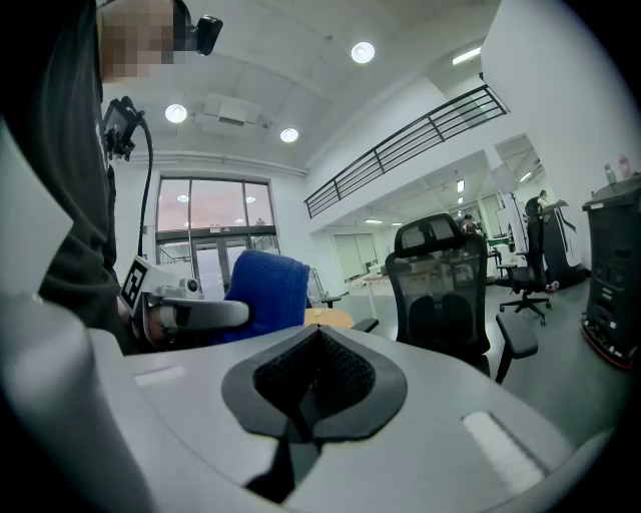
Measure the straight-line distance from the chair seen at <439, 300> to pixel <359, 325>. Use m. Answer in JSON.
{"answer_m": 0.41}
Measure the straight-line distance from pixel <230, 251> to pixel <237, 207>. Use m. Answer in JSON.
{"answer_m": 1.47}
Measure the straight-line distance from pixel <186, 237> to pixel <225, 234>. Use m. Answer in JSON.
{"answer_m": 1.11}
